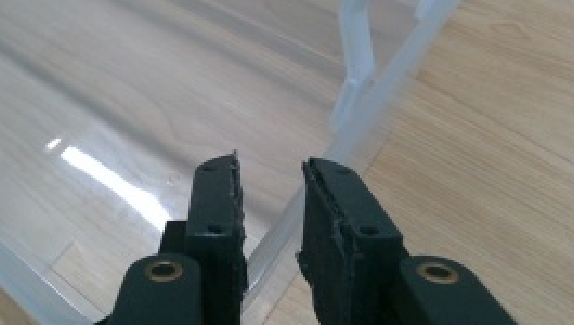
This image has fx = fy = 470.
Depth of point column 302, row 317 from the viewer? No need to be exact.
Its depth is about 8 inches.
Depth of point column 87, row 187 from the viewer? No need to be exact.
Its depth is about 9 inches.
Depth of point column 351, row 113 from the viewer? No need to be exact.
Its depth is about 10 inches.
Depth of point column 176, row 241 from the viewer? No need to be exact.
Its depth is about 3 inches.
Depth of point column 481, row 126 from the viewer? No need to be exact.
Its depth is about 10 inches.
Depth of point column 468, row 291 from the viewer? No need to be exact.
Its depth is about 3 inches.
